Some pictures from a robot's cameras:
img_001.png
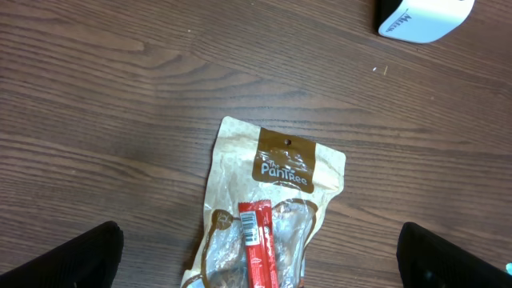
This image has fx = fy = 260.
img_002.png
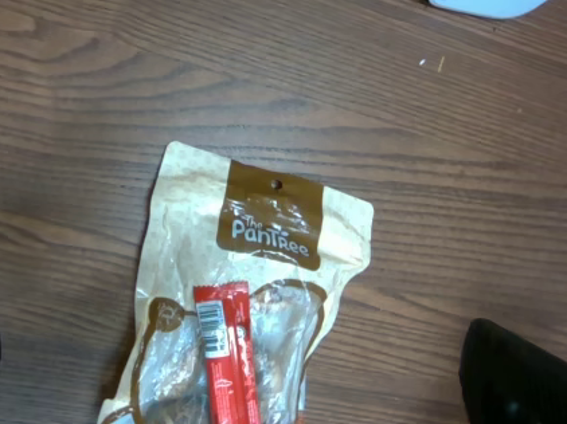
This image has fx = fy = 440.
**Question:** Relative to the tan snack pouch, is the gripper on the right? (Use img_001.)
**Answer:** no

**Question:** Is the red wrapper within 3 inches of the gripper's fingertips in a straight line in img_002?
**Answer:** no

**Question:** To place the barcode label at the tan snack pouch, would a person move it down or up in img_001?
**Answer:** up

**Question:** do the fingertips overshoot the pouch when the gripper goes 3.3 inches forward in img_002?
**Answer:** no

